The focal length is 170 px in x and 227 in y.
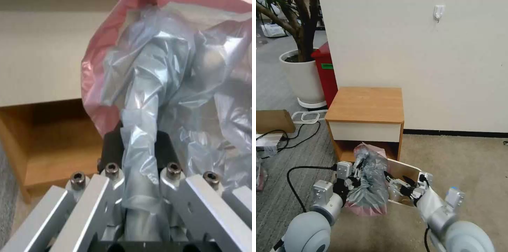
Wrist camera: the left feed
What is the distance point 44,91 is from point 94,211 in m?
0.31

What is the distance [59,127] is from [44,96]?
273 mm

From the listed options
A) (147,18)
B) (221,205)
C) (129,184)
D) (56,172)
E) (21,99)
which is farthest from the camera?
(56,172)

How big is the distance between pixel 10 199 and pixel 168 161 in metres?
0.56

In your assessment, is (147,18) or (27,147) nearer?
(147,18)

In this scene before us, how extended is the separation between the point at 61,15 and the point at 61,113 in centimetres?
40.6

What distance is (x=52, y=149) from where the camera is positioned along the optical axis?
535mm

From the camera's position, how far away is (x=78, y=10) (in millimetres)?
271

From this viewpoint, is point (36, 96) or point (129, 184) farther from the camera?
point (36, 96)

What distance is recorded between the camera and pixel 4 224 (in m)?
0.46

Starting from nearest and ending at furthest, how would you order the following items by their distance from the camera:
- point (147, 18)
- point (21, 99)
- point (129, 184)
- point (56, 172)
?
point (129, 184)
point (147, 18)
point (21, 99)
point (56, 172)

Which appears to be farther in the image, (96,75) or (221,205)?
(96,75)

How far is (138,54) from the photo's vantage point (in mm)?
119

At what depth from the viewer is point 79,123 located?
2.024 feet

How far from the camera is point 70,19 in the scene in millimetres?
275

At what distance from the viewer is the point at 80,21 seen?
28.0 cm

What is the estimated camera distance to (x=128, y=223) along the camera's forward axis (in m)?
0.09

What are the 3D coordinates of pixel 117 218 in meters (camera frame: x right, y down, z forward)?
(-0.005, 0.037, 0.091)

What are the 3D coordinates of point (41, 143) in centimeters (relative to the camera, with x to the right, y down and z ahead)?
(-27.7, 4.2, 54.4)

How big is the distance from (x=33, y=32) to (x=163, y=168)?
0.906 ft

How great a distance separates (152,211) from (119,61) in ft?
0.26

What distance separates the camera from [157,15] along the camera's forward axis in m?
0.12

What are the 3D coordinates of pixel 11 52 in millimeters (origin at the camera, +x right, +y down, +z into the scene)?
(-193, -93, 276)
